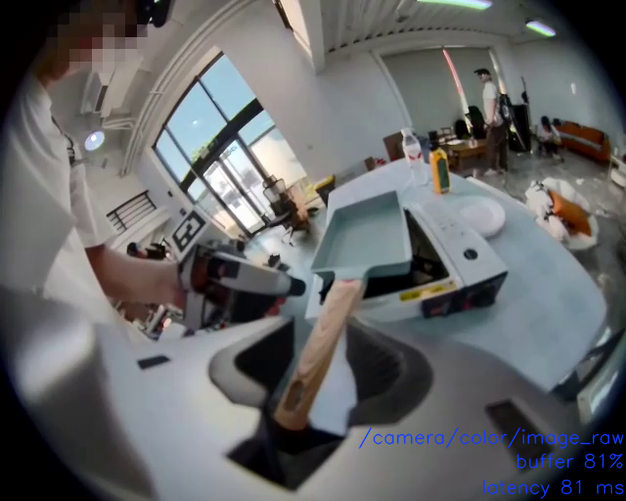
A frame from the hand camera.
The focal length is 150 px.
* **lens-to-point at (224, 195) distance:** 3.63 metres
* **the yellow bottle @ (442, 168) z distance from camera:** 0.34 metres
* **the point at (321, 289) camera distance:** 0.28 metres
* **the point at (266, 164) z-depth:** 3.16 metres
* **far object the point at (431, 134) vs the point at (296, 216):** the point at (296, 216)
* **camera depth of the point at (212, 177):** 3.33 metres
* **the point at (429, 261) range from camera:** 0.18 metres
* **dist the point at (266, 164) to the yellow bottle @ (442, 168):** 3.67 metres
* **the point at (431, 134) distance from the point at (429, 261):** 0.40 metres
